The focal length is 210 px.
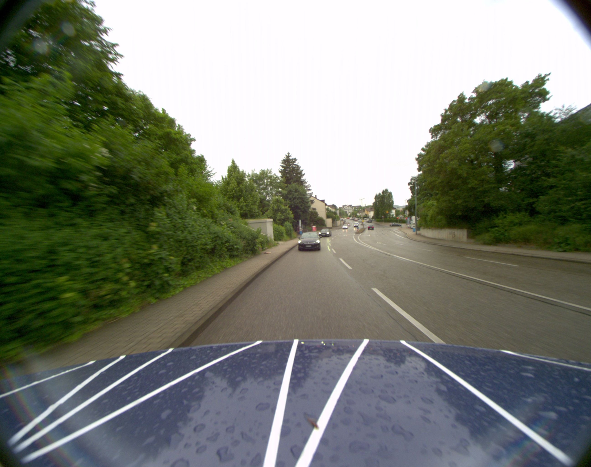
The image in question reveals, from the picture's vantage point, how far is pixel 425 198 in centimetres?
5740

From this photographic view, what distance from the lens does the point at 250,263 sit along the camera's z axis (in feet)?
34.7

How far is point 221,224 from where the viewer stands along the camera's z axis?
10276 mm

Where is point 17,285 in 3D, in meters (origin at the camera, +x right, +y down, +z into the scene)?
(-3.37, 0.60, 2.51)

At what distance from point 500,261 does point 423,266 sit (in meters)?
4.65

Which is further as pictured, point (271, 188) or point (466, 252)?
point (271, 188)

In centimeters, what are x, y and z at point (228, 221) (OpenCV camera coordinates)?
(-389, -82, 1181)

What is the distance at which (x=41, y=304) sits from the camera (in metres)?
2.69

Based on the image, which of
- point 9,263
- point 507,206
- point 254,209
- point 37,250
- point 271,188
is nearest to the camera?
point 9,263

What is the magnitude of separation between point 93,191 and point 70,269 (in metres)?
1.61

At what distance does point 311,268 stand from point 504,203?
15.2 m

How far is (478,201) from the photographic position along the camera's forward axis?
16192mm

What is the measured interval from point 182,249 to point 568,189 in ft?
58.6

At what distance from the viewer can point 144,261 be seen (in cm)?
441

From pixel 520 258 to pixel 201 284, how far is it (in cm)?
1569

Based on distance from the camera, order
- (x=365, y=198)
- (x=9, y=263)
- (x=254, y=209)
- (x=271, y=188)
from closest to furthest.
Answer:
1. (x=9, y=263)
2. (x=254, y=209)
3. (x=271, y=188)
4. (x=365, y=198)

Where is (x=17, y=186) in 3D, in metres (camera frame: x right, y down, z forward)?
(-3.75, -0.67, 2.79)

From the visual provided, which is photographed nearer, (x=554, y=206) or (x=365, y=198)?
(x=554, y=206)

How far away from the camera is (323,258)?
12872 mm

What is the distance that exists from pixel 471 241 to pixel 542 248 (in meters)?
6.81

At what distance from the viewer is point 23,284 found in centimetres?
250

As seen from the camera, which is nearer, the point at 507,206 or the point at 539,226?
the point at 539,226

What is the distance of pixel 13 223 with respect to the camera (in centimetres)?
290
